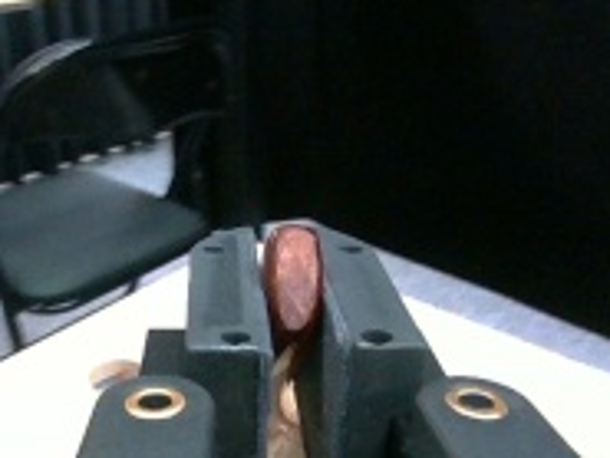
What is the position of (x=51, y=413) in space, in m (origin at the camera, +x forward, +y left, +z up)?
(0.493, 0.184, -0.134)

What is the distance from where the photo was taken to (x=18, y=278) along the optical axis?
97.4cm

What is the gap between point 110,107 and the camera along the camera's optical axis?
971 mm

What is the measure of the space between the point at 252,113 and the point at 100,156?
1.089 meters

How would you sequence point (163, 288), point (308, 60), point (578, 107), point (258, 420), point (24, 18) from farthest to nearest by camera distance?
point (24, 18)
point (308, 60)
point (578, 107)
point (163, 288)
point (258, 420)

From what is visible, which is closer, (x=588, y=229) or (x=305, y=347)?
(x=305, y=347)

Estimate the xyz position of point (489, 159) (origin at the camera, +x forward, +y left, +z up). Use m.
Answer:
(1.389, -0.334, 0.126)

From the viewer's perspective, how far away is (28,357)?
1.806ft

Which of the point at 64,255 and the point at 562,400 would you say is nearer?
the point at 562,400

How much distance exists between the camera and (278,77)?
1664 millimetres

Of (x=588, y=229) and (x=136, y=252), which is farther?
(x=588, y=229)

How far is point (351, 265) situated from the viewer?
9.9 cm

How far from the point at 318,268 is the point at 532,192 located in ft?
4.314

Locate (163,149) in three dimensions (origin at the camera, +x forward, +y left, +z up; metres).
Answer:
(2.719, 0.548, 0.302)

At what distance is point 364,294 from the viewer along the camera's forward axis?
0.090 m

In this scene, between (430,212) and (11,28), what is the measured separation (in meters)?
1.426

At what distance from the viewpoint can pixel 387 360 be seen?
3.12 inches

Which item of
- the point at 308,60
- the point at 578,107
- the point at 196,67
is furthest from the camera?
the point at 308,60

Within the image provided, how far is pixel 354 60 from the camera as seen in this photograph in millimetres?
1528

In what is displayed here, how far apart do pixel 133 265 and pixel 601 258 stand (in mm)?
796

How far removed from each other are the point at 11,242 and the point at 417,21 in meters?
0.849

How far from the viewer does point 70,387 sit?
0.520 meters

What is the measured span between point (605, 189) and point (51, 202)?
0.933 m
